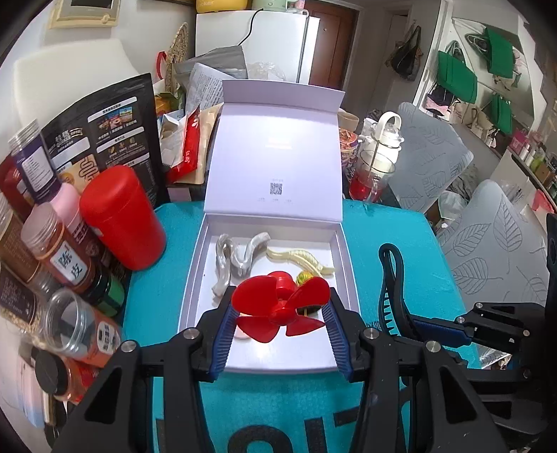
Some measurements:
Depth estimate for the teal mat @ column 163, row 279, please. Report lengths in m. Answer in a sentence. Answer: Measured from the camera, the teal mat @ column 163, row 279 is 0.308 meters away.
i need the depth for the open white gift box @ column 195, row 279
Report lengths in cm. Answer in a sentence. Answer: Relative to the camera, the open white gift box @ column 195, row 279 sits at a depth of 28.0 centimeters.
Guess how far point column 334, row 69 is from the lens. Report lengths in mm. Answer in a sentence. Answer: From where the picture was taken, point column 334, row 69 is about 2971 millimeters away.
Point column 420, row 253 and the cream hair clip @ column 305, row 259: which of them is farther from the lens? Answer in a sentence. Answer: Between point column 420, row 253 and the cream hair clip @ column 305, row 259, the object deeper in the scene is point column 420, row 253.
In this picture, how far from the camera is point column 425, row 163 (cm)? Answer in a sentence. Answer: From where the picture was taken, point column 425, row 163 is about 63.1 centimeters away.
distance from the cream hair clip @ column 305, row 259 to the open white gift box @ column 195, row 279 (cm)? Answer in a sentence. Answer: The distance separating the cream hair clip @ column 305, row 259 and the open white gift box @ column 195, row 279 is roughly 16.9 centimeters.
